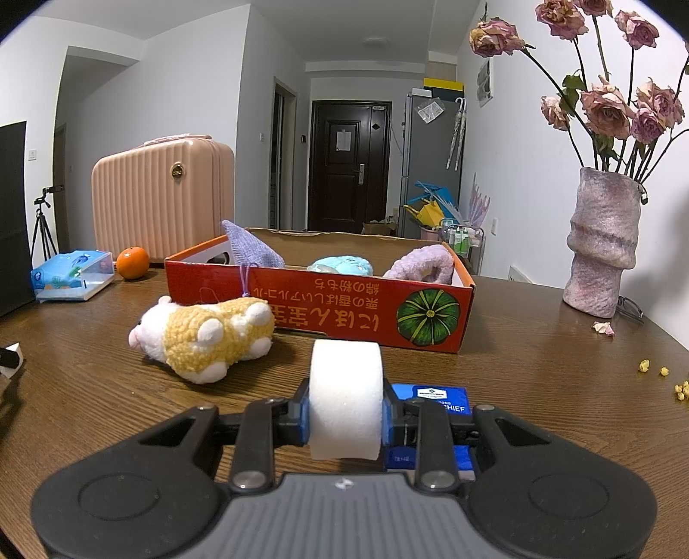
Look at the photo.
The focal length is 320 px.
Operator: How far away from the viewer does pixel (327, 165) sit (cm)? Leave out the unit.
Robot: 449.6
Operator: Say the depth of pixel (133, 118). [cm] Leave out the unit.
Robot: 236.8
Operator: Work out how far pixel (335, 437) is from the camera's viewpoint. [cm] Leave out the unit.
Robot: 11.5
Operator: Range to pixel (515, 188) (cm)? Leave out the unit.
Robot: 134.7
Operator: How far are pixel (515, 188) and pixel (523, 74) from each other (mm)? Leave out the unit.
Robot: 612
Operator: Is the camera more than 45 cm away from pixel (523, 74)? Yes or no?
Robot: yes
